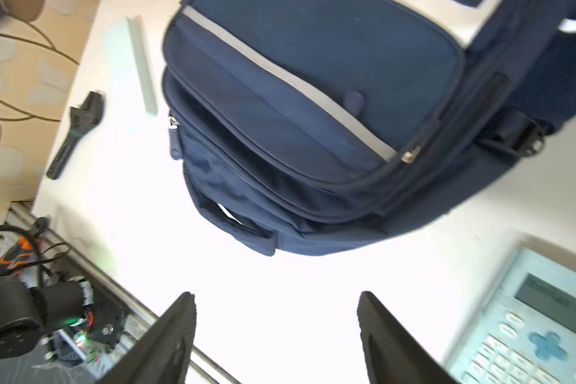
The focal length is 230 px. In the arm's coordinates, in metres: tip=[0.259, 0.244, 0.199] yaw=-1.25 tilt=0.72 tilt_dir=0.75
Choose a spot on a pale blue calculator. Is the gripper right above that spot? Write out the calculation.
Pale blue calculator: at (531, 329)
Going straight down, the gripper lands at: (329, 246)
Gap right in the picture ~ 0.167 m
Gap up in the picture ~ -0.058 m
Picture right, in the arm's axes = (cos(yaw), sin(yaw)) = (cos(-1.25), sin(-1.25)) = (0.315, -0.949)
Picture up, in the arm's axes = (-sin(yaw), cos(yaw)) = (0.949, 0.315)
Move = gap right * picture right + gap up * picture up = 0.167 * (0.315, -0.949) + (-0.058) * (0.949, 0.315) = (-0.002, -0.177) m
Target = tip + move = (0.259, 0.244) + (-0.002, -0.177) = (0.257, 0.067) m
Length of the move = sqrt((-0.002)**2 + (-0.177)**2) = 0.177 m
Lined up (within 0.02 m)? 0.177 >= 0.02, so no
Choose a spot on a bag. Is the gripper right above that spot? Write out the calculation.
Bag: at (332, 112)
Going straight down, the gripper lands at: (329, 246)
Gap right in the picture ~ 0.020 m
Gap up in the picture ~ 0.109 m
Picture right, in the arm's axes = (cos(yaw), sin(yaw)) = (cos(-1.25), sin(-1.25)) = (0.315, -0.949)
Picture up, in the arm's axes = (-sin(yaw), cos(yaw)) = (0.949, 0.315)
Move = gap right * picture right + gap up * picture up = 0.020 * (0.315, -0.949) + 0.109 * (0.949, 0.315) = (0.110, 0.015) m
Target = tip + move = (0.259, 0.244) + (0.110, 0.015) = (0.369, 0.259) m
Length of the move = sqrt(0.110**2 + 0.015**2) = 0.111 m
Lined up (within 0.02 m)? 0.111 >= 0.02, so no
